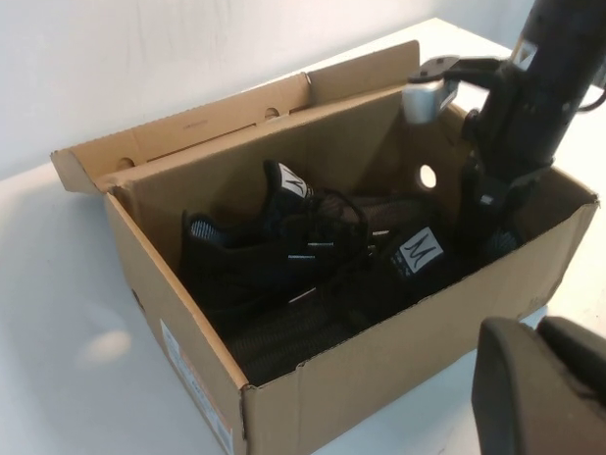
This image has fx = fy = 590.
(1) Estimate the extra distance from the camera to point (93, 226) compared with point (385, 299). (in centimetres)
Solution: 13.2 centimetres
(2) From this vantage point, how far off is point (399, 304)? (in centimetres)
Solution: 46.6 centimetres
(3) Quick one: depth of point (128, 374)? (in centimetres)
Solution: 47.2 centimetres
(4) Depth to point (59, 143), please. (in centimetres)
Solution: 67.6 centimetres
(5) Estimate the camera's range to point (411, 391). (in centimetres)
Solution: 46.8 centimetres
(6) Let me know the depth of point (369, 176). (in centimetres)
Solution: 61.2 centimetres
